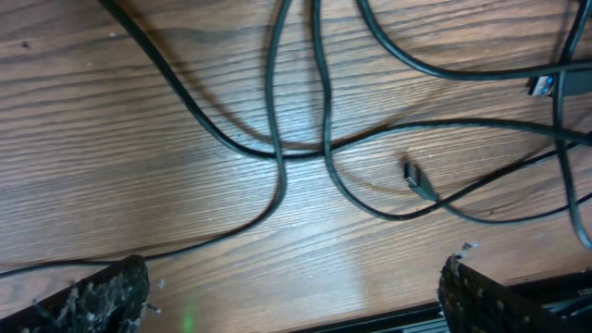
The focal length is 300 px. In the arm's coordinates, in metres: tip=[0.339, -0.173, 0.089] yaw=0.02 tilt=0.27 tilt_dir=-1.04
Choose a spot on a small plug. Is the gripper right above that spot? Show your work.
Small plug: at (416, 178)
Spot straight below the gripper: (273, 119)
Gap right in the picture: about 0.101 m
Gap up in the picture: about -0.057 m
Picture right, in the arm's axes = (cos(yaw), sin(yaw)) = (cos(0.02), sin(0.02)) = (1.000, 0.020)
Picture up, in the arm's axes = (-sin(yaw), cos(yaw)) = (-0.020, 1.000)
Move = gap right * picture right + gap up * picture up = 0.101 * (1.000, 0.020) + (-0.057) * (-0.020, 1.000) = (0.102, -0.055) m
New position = tip + move = (0.339, -0.173) + (0.102, -0.055) = (0.441, -0.228) m
Distance to move = sqrt(0.102^2 + (-0.055)^2) = 0.116 m
Lined up (within 0.02 m)? 0.116 >= 0.02, so no
